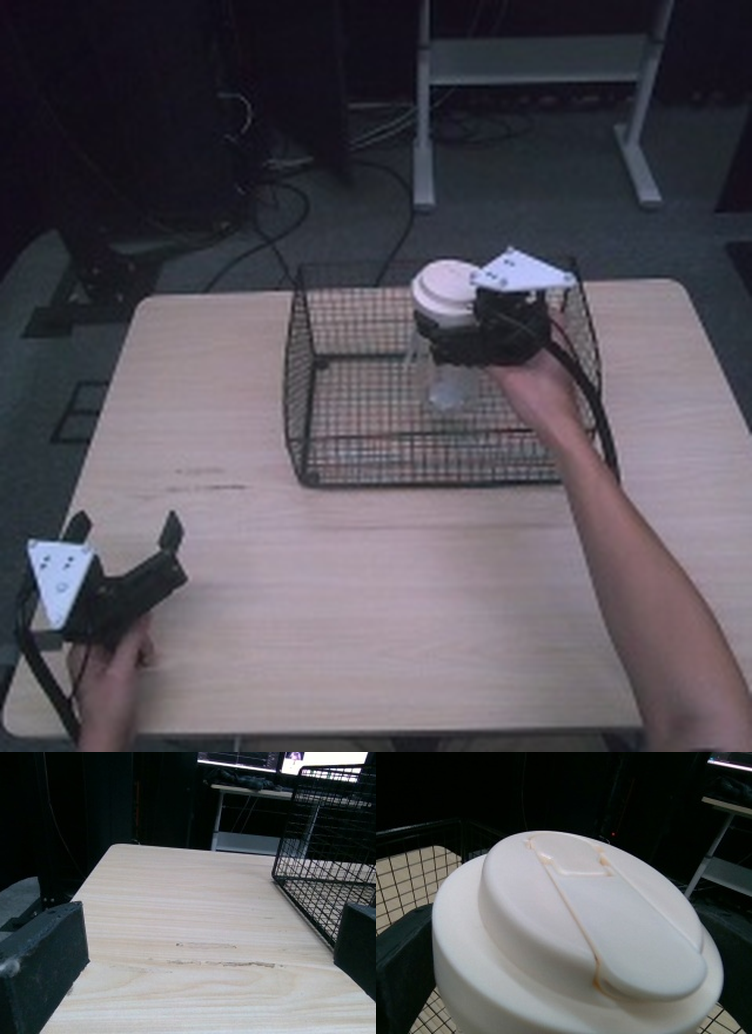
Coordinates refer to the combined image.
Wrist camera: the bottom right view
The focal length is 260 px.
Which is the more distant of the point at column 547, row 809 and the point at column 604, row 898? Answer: The point at column 547, row 809
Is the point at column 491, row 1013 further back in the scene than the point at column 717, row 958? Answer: No
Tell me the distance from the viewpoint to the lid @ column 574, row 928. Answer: About 6.0 cm
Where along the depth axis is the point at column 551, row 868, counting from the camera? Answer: About 7.8 cm
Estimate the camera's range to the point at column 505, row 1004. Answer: About 5.1 cm
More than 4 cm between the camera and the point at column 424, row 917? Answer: Yes
